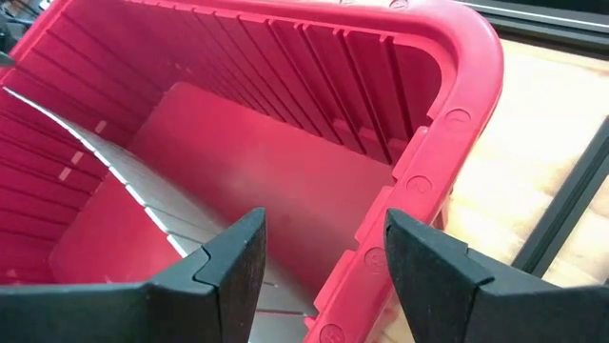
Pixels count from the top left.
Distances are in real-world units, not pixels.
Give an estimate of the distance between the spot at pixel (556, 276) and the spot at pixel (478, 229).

64 millimetres

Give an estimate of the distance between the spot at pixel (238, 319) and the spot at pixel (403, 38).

139 millimetres

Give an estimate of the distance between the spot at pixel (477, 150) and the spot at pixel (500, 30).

149 millimetres

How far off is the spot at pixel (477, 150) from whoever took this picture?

308 millimetres

